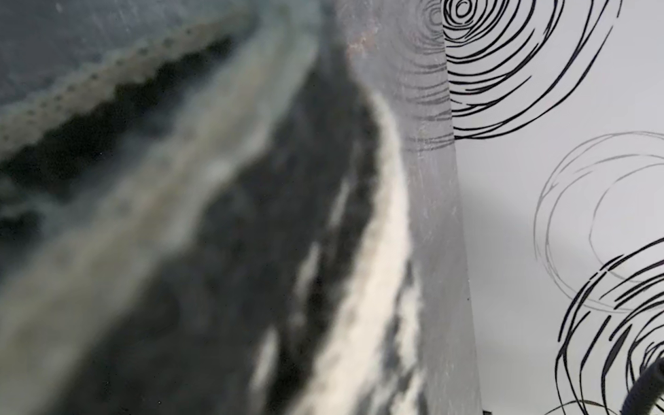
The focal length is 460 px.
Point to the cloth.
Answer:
(79, 396)

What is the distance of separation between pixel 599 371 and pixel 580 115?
305mm

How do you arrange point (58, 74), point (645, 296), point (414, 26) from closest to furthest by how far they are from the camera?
point (58, 74)
point (414, 26)
point (645, 296)

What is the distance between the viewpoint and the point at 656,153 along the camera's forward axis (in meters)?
0.548

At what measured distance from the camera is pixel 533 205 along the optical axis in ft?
1.981

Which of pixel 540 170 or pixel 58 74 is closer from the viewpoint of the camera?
pixel 58 74

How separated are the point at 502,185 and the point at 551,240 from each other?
0.089 metres

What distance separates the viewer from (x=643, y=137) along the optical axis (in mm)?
553

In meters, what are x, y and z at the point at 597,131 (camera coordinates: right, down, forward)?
(0.308, -0.078, 0.571)

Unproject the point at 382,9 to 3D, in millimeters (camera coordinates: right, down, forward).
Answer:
(33, -122, 333)

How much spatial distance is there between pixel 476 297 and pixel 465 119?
22.6cm

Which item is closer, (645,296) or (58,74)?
(58,74)

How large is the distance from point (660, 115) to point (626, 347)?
0.260m

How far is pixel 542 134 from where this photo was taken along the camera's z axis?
594mm

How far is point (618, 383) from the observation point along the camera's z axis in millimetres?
587

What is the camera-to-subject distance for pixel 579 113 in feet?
1.893

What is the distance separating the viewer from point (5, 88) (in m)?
0.088

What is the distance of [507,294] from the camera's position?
0.626m
